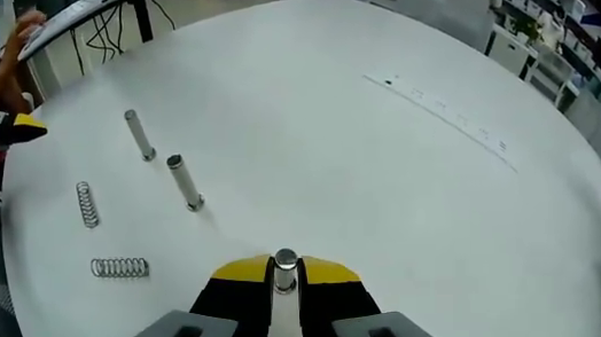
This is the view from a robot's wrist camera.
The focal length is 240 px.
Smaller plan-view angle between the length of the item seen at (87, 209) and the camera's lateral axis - 45°
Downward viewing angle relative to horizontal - 51°
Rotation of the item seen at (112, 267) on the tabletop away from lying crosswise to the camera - 15°
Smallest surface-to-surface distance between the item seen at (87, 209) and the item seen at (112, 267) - 3.6 cm
